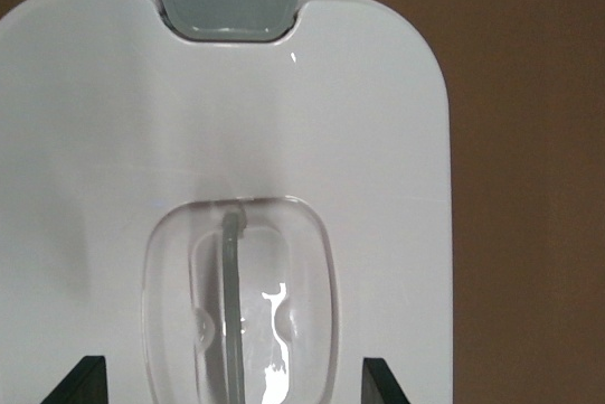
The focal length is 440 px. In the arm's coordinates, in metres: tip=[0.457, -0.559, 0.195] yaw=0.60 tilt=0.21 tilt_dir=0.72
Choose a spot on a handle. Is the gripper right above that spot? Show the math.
Handle: at (236, 336)
Where the gripper would land: (221, 342)
Error right in the picture ~ 0.007 m
Error up in the picture ~ 0.003 m
Picture right, in the arm's axes = (cos(yaw), sin(yaw)) = (cos(0.60), sin(0.60)) = (0.825, 0.565)
Picture up, in the arm's axes = (-sin(yaw), cos(yaw)) = (-0.565, 0.825)
Move = error right * picture right + error up * picture up = 0.007 * (0.825, 0.565) + 0.003 * (-0.565, 0.825) = (0.004, 0.006) m
Goal = tip + move = (0.457, -0.559) + (0.004, 0.006) = (0.461, -0.553) m
Distance to move = sqrt(0.004**2 + 0.006**2) = 0.007 m
Lined up (within 0.02 m)? 0.007 < 0.02, so yes
